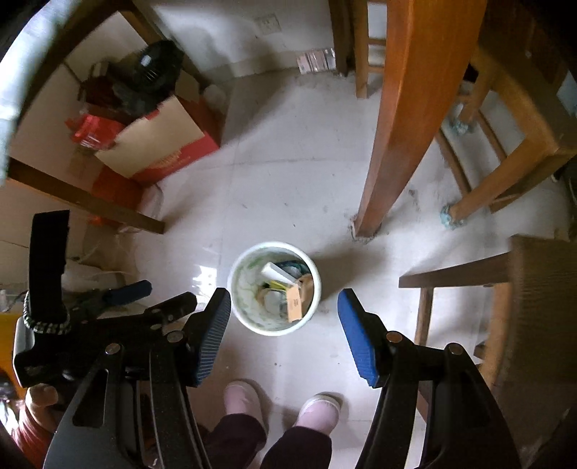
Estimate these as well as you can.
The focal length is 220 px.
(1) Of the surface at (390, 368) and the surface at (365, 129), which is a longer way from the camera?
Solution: surface at (365, 129)
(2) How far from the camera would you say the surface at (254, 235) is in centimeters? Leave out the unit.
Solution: 63.7
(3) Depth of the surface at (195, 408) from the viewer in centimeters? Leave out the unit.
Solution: 56.8
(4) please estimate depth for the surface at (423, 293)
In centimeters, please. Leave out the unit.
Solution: 34.5
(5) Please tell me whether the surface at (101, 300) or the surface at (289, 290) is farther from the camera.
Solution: surface at (289, 290)
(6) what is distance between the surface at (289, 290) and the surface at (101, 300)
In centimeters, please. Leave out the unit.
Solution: 35.9
